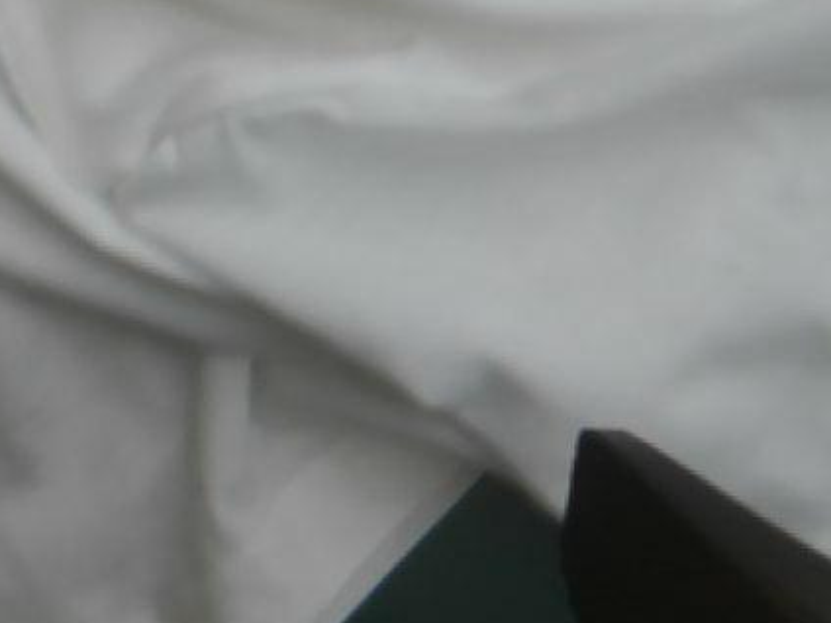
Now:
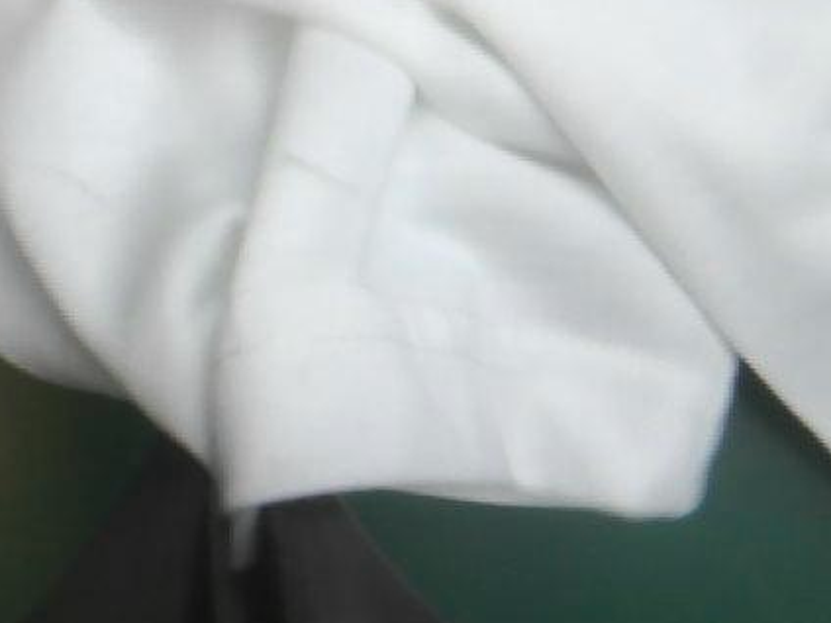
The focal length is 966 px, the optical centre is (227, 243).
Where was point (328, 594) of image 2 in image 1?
on the gripper
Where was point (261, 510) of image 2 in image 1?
on the gripper
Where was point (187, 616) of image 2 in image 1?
on the gripper
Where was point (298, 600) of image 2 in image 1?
on the gripper
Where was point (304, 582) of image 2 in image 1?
on the gripper
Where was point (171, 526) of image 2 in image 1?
on the gripper
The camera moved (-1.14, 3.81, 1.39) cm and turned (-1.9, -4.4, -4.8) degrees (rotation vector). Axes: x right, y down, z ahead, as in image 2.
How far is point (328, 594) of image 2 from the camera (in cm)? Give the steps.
Match in image 1: it moves with the camera, so can't triangulate
Depth by eye ≈ 8.0 cm
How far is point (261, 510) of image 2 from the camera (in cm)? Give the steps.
Match in image 1: it moves with the camera, so can't triangulate
Depth by eye ≈ 9.6 cm
